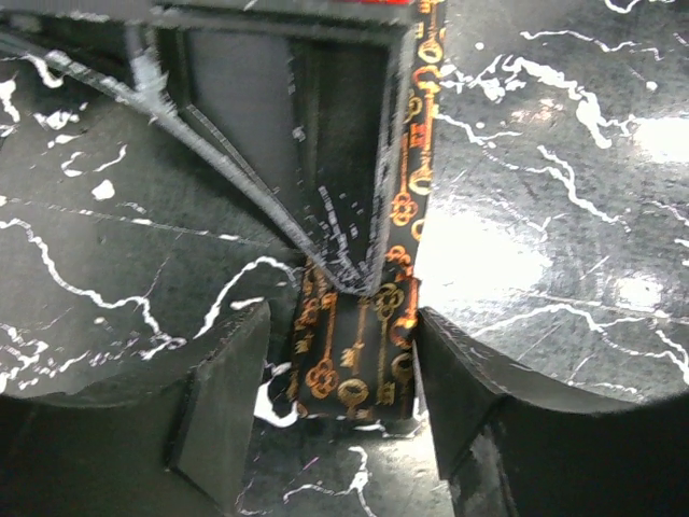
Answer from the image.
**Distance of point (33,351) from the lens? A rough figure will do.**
It's about 0.15m away.

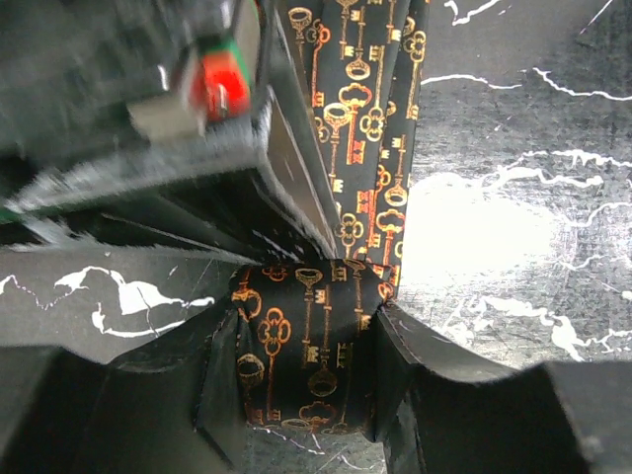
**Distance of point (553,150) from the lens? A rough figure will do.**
It's about 0.16m away.

